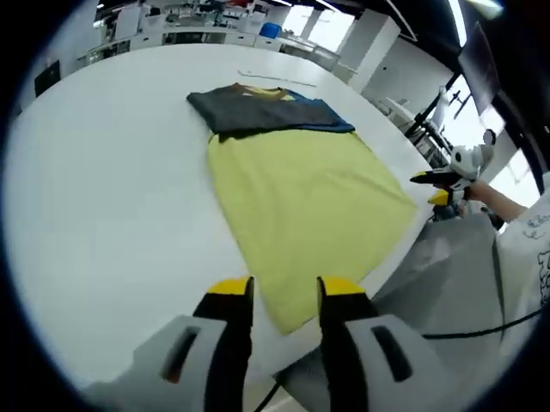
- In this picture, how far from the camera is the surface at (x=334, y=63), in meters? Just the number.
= 2.106
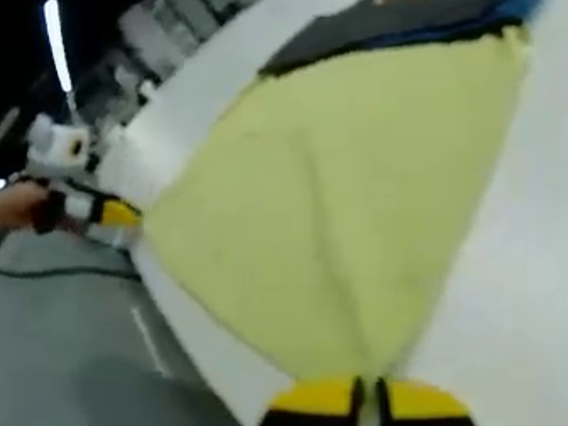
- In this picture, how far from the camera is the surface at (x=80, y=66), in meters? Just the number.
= 4.676
